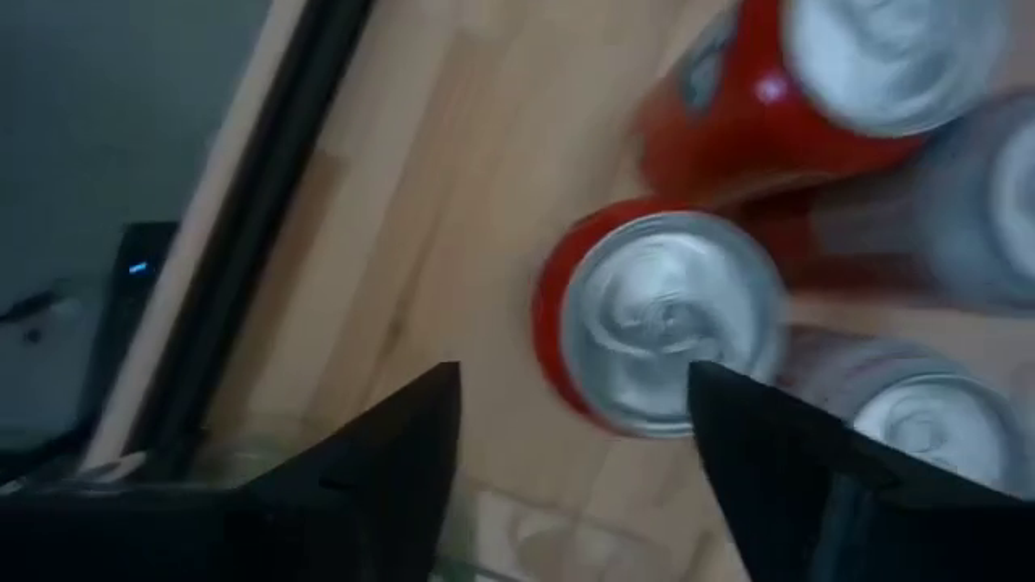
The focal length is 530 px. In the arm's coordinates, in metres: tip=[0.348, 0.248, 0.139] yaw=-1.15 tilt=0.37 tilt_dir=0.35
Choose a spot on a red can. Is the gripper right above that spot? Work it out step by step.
Red can: at (655, 320)
Where the gripper would land: (562, 377)
Offset right in the image ≈ 0.022 m
Offset up in the image ≈ 0.013 m
Image right, in the arm's axes = (cos(yaw), sin(yaw)) = (cos(-1.15), sin(-1.15)) = (0.408, -0.913)
Image up, in the arm's axes = (-sin(yaw), cos(yaw)) = (0.913, 0.408)
Move = offset right × image right + offset up × image up = 0.022 × (0.408, -0.913) + 0.013 × (0.913, 0.408) = (0.021, -0.015) m
New position = tip + move = (0.348, 0.248) + (0.021, -0.015) = (0.369, 0.233) m
Distance to move = √(0.021² + (-0.015)²) = 0.026 m
Lined up (within 0.02 m)? 0.026 ≥ 0.02, so no
